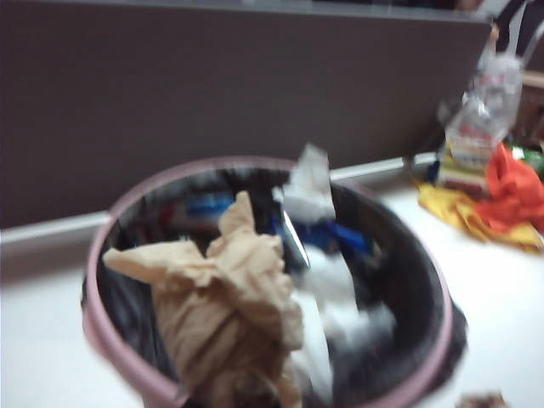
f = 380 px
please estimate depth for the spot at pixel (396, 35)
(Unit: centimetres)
71.9 cm
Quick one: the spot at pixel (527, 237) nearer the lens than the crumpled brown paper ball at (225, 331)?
nope
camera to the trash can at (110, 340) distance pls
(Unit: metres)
0.207 m
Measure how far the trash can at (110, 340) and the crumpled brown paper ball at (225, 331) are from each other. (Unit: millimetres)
157 mm
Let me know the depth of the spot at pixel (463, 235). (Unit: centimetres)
78.2 cm
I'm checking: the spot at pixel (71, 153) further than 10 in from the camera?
yep
